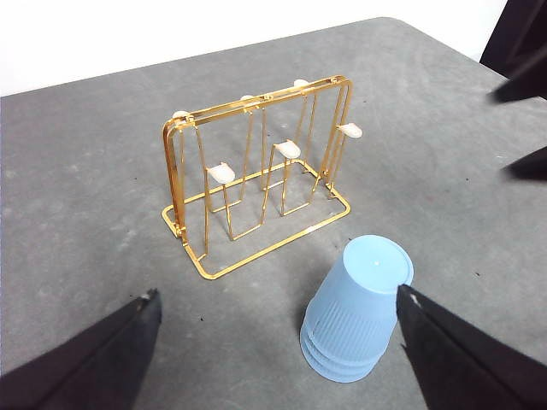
Pixel (138, 67) or the cup holder near (220, 173), farther from camera?
Pixel (138, 67)

From where this photo was taken, how far away is pixel (420, 77)?
32.5 inches

I want to know how far pixel (334, 352) is from the camera.
14.1 inches

Say the depth of pixel (120, 360).
3.8 inches

